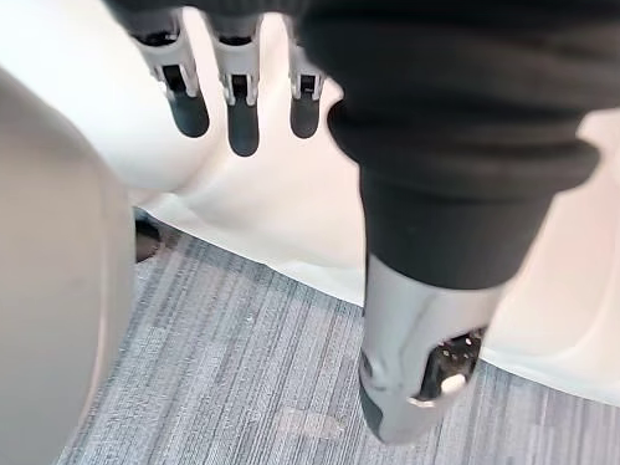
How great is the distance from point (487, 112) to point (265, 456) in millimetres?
769

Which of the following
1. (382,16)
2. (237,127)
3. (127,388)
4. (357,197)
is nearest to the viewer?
(382,16)

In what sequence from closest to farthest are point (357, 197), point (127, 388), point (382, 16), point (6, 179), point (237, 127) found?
1. point (382, 16)
2. point (6, 179)
3. point (237, 127)
4. point (357, 197)
5. point (127, 388)

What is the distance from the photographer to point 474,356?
84mm

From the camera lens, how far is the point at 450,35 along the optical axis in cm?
5.2

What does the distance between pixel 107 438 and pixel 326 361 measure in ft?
1.27

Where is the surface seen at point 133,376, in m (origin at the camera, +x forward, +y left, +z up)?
(0.576, 0.266, -0.215)

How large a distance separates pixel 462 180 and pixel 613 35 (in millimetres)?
27

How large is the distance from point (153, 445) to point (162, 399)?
0.218ft

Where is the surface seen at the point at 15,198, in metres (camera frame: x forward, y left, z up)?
(0.134, 0.105, 0.012)

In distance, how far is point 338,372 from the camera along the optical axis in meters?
0.78

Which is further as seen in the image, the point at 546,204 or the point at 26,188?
the point at 26,188

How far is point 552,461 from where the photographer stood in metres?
1.18

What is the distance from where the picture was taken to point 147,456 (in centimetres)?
58.3

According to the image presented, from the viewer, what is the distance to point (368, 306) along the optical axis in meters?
0.08

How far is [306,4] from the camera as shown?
0.199 feet

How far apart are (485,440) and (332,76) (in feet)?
3.86

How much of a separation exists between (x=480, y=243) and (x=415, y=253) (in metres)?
0.01

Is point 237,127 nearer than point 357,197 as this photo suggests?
Yes

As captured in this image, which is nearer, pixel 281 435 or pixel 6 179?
pixel 6 179

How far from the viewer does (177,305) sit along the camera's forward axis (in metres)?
0.61

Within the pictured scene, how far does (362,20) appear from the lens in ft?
0.18

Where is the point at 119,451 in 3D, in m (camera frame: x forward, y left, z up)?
(0.564, 0.278, -0.320)
